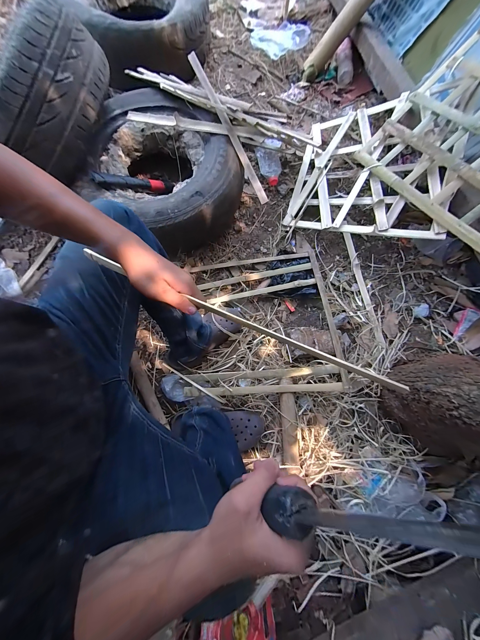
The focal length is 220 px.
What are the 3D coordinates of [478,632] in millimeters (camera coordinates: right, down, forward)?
(517, 678, 473)

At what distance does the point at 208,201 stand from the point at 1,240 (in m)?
0.891

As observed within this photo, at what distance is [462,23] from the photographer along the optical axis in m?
0.771

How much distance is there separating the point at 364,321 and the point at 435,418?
12.99 inches

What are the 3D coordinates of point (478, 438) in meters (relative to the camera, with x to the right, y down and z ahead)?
(0.445, 0.220, 0.405)

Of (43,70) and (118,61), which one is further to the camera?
(118,61)

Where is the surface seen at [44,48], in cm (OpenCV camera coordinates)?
(-46.1, -63.9, 51.3)

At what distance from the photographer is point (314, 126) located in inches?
36.55

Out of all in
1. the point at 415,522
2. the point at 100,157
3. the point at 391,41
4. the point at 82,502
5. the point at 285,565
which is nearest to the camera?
the point at 285,565

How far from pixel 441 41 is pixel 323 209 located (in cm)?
79.5

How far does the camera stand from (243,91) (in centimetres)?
104.5

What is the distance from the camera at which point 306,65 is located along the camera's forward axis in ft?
3.482

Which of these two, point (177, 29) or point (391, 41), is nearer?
point (177, 29)

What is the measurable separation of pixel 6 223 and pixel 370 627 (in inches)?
66.13

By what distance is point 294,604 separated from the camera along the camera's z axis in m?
0.551

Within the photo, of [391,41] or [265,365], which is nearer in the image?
[265,365]

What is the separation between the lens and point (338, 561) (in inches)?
22.79

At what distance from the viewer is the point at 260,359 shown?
0.743 m

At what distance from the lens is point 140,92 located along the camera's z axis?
0.781 meters

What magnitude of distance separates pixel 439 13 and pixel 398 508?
67.75 inches

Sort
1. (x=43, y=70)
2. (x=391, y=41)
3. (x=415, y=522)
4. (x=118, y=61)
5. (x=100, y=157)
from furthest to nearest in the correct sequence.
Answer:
(x=391, y=41) → (x=118, y=61) → (x=100, y=157) → (x=415, y=522) → (x=43, y=70)

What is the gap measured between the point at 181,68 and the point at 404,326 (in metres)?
1.371

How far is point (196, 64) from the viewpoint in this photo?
0.688 m
